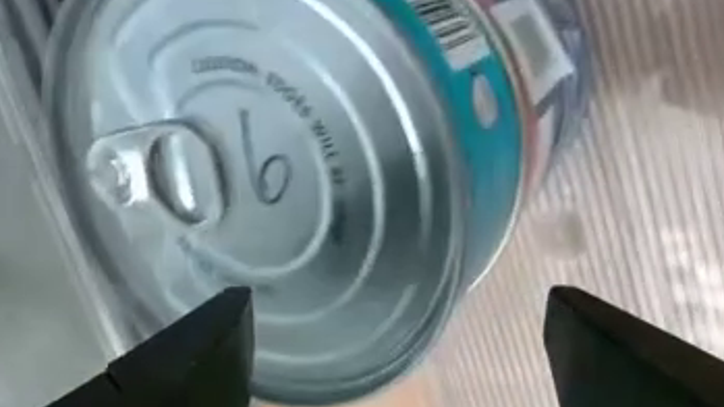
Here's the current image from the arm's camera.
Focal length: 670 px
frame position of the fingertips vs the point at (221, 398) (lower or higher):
higher
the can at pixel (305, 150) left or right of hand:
left
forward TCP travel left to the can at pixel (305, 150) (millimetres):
17
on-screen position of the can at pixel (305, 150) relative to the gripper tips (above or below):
above
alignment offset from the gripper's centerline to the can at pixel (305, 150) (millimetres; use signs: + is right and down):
-14, -23
